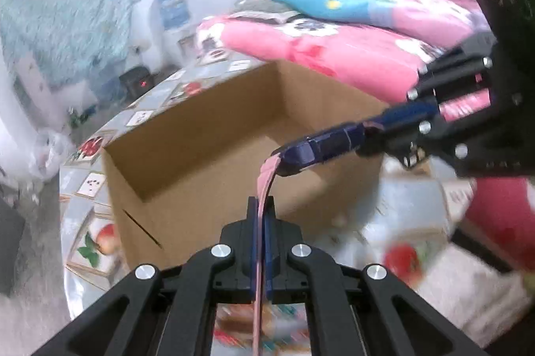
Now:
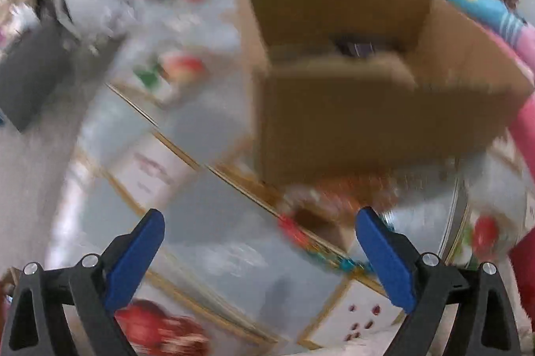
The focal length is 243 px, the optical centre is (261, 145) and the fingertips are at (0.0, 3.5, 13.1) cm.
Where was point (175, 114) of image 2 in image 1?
[115, 277]
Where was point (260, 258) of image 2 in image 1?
out of view
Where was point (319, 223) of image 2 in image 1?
[240, 325]
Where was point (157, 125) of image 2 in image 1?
[108, 289]
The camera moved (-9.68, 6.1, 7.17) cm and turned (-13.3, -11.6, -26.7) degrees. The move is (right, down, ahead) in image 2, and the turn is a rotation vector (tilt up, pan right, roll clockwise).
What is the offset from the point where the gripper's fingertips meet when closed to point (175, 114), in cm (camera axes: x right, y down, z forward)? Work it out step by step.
Same point in image 1: (115, 277)
Lens distortion: too large to triangulate
Estimated depth ≈ 25.0 cm
Right of the camera ≈ -9.3 cm
Down from the camera ≈ -3.3 cm
Offset = (right, down, depth) - fingertips = (-9.3, -3.3, 25.0) - (0.0, 3.5, 13.1) = (-9.3, -6.8, 11.9) cm
Between the fingers? no
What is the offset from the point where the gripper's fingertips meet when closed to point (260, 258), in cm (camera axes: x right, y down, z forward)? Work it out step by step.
Same point in image 1: out of view, so can't triangulate
Estimated depth ≈ 16.6 cm
Right of the camera ≈ -0.1 cm
Down from the camera ≈ 8.5 cm
Offset = (right, down, depth) - fingertips = (-0.1, 8.5, 16.6) - (0.0, 3.5, 13.1) = (-0.1, 5.0, 3.5) cm
Between the fingers? no
